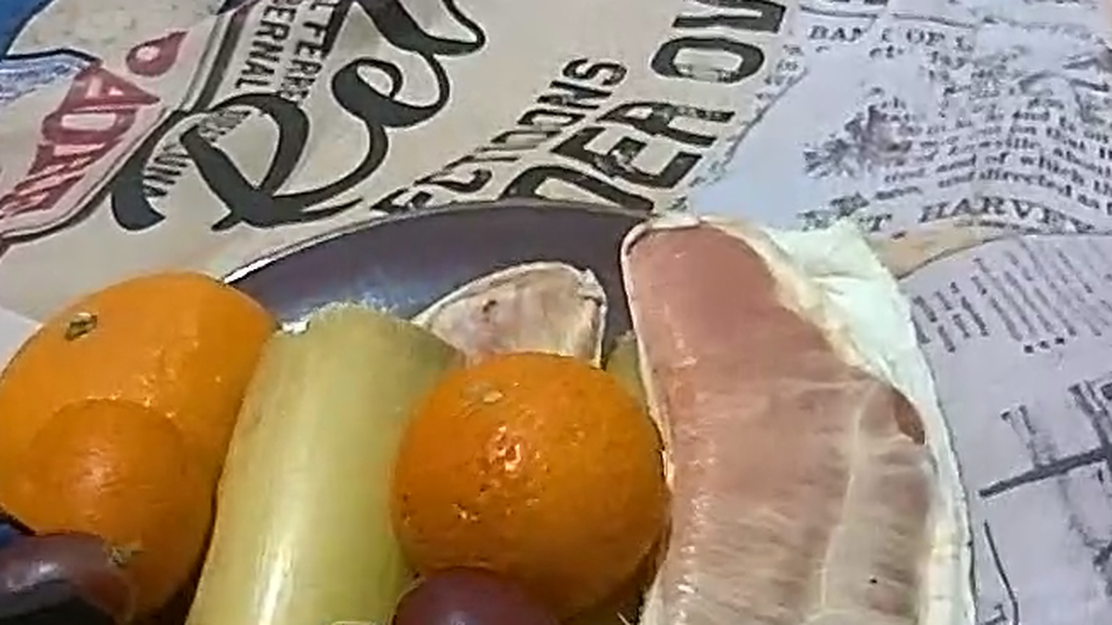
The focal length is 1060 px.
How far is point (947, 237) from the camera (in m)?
0.233
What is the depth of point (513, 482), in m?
0.131
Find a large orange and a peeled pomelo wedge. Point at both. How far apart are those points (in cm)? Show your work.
Large orange: pixel (528, 467), depth ≈ 13.1 cm
Peeled pomelo wedge: pixel (804, 613), depth ≈ 13.3 cm
Difference in the image plane ≈ 4.2 cm
Depth difference = 13.3 - 13.1 = 0.2 cm
Straight-line distance = sqrt(difference in the image plane^2 + depth difference^2) = sqrt(4.2^2 + 0.2^2) = 4.2 cm
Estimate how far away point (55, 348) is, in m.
0.182
